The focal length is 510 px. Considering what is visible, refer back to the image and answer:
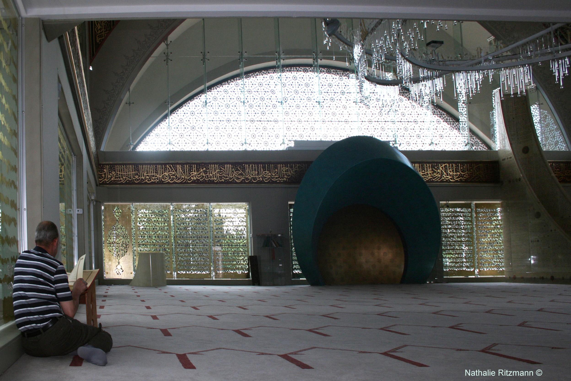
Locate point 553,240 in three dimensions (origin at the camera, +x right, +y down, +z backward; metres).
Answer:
(4.53, 0.84, -8.62)

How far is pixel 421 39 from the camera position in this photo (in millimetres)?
10383

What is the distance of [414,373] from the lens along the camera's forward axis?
6.52 feet

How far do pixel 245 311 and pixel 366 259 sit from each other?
14.5ft

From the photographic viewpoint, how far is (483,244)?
10375mm

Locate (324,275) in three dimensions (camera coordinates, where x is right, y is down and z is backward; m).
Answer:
(0.65, 1.40, -8.42)

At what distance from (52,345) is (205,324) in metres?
1.35

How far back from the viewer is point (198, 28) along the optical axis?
10344 mm

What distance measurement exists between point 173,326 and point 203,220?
644 centimetres

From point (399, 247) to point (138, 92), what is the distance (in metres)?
5.90

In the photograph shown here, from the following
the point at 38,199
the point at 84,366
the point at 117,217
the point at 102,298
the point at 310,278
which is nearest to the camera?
the point at 84,366

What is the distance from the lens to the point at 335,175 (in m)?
7.32

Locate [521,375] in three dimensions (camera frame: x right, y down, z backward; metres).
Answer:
(0.90, 0.70, -1.93)

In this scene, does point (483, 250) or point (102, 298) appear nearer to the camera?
point (102, 298)

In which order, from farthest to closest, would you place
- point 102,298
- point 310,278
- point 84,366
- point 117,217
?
point 117,217, point 310,278, point 102,298, point 84,366

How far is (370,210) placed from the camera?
336 inches

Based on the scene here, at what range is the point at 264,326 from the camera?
11.3 ft

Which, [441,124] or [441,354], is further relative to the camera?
[441,124]

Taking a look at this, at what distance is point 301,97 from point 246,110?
1189mm

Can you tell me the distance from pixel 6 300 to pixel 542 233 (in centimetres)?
861

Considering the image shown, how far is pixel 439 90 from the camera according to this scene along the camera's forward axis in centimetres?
744

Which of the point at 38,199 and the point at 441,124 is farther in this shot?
the point at 441,124

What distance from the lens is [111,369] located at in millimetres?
2113
